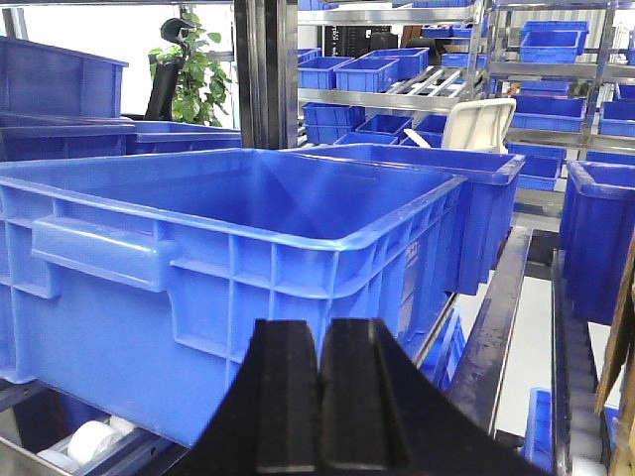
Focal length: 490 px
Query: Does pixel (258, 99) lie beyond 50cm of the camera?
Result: yes
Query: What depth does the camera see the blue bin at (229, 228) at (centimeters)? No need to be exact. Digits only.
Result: 26
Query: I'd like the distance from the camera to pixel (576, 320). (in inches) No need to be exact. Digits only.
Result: 24
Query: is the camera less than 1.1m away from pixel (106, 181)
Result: yes
